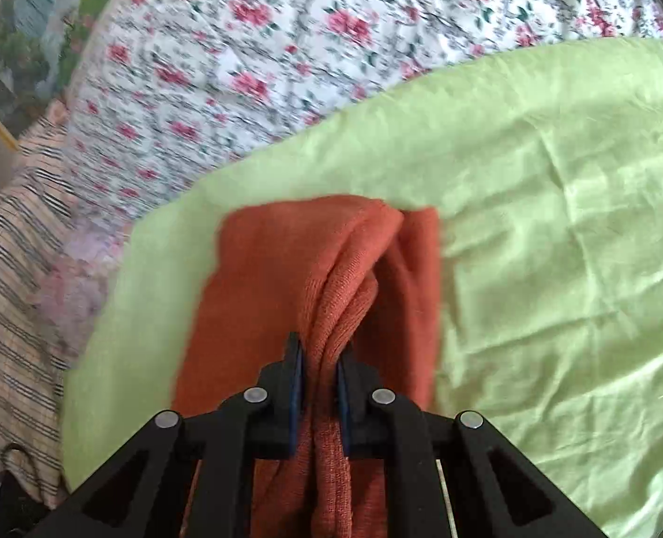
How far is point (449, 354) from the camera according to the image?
0.15 metres

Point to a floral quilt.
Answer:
(296,41)

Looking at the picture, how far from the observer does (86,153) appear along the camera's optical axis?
0.42m

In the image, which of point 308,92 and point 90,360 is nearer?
point 308,92

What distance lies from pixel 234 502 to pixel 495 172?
0.22 meters

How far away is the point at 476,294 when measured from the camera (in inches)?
6.12

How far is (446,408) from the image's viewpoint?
13.5 centimetres

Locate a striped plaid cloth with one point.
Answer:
(0, 285)

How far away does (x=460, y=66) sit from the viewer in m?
0.21

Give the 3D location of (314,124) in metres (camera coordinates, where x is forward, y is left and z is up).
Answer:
(0.322, 0.019, 0.175)

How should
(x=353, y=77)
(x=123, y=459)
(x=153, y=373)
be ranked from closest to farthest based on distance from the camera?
(x=123, y=459)
(x=353, y=77)
(x=153, y=373)

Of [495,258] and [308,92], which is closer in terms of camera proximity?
[495,258]

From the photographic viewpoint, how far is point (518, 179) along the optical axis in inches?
6.45

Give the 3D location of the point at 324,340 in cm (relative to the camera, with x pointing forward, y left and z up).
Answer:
(9.9, 0.2, -2.5)

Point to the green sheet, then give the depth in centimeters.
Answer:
[555,191], 14.4 centimeters

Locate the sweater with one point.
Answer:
(310, 261)

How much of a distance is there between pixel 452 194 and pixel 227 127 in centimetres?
32.6

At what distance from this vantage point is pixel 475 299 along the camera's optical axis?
155mm

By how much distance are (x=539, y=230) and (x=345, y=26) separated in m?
0.27

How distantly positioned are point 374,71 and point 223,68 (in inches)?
7.31

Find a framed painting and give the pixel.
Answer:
[37, 27]

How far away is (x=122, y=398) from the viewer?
1.091 ft
